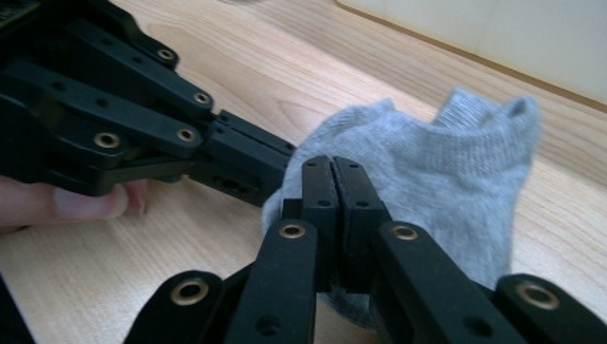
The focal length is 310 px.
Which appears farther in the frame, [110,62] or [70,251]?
[70,251]

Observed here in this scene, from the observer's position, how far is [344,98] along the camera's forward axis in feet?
0.53

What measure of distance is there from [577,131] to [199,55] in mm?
201

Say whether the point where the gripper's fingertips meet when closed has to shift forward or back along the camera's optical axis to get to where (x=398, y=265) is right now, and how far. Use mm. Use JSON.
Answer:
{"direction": "back", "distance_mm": 54}

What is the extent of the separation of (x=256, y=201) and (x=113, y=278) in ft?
0.21

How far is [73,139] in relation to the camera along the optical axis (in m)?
0.08

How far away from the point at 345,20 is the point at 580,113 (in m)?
0.13

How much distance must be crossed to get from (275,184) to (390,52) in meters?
0.12

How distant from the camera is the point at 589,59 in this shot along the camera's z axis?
130mm

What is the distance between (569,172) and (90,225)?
203mm

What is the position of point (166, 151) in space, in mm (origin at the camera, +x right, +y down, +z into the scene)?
(-41, -6, 94)

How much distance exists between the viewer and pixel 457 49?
0.552 feet

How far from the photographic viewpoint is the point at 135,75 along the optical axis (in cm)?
10.2

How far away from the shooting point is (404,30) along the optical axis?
0.18 meters

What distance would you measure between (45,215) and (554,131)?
0.20 metres

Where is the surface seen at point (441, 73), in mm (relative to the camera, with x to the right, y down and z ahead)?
(73, -52, 164)

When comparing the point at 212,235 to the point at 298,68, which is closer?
the point at 212,235

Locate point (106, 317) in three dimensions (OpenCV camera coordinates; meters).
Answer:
(-0.072, 0.053, 0.113)

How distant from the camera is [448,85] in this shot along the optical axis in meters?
0.16

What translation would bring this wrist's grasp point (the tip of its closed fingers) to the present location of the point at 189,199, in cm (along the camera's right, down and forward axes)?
(-5.9, 0.6, 2.4)

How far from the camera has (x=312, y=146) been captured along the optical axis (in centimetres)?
10.3

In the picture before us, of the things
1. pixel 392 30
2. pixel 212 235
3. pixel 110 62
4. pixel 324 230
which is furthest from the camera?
pixel 392 30

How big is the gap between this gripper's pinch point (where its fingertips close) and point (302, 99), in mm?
68

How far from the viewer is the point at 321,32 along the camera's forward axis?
193 millimetres

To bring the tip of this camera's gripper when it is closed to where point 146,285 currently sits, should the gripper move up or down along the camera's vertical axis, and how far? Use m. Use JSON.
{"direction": "down", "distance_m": 0.037}

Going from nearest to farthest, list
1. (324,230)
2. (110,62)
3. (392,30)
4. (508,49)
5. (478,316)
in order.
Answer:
(478,316), (324,230), (110,62), (508,49), (392,30)
